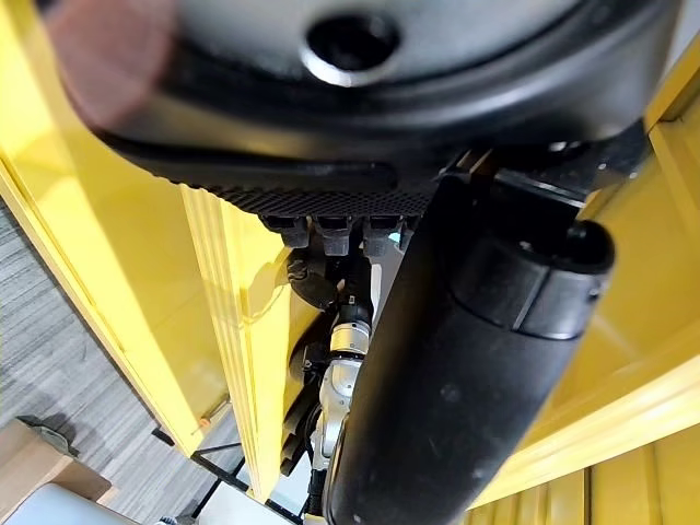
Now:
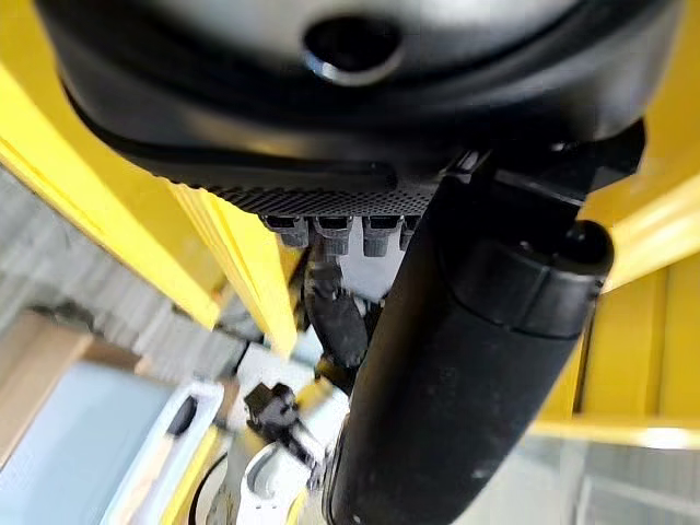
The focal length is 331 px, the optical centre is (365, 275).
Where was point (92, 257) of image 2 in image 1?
[100, 372]
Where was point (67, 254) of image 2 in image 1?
[78, 366]
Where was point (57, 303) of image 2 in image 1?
[48, 415]
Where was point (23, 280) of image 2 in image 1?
[27, 389]
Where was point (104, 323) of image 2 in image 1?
[84, 441]
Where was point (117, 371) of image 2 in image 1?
[83, 500]
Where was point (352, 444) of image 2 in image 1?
on the gripper
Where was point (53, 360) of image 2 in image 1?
[26, 479]
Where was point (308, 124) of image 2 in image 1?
on the gripper
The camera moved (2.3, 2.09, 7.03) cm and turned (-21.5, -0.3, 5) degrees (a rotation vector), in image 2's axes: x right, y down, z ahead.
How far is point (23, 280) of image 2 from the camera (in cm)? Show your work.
Match in image 1: (27, 389)
Lens distortion: small
Without the rotation = (27, 389) rotated by (21.5, 0.3, -5) degrees = (58, 287)
Parallax in x = 58 - 23 = 35 px
Pixels from centre = 58 - 365 = -307 px
Depth = (focal length * move right - pixels from centre * move ahead) / parallax = (331 * 2.3 - (-307) * 7.03) / 35 = (761.3 - (-2158.21)) / 35 = 2919.51 / 35 = 83.4 cm
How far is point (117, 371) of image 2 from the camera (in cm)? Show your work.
Match in image 1: (83, 500)
Lens distortion: small
Without the rotation = (83, 500) rotated by (21.5, 0.3, -5) degrees = (143, 368)
Parallax in x = 143 - 117 = 26 px
Pixels from centre = 143 - 365 = -222 px
Depth = (focal length * move right - pixels from centre * move ahead) / parallax = (331 * 2.3 - (-222) * 7.03) / 26 = (761.3 - (-1560.66)) / 26 = 2321.96 / 26 = 89.3 cm
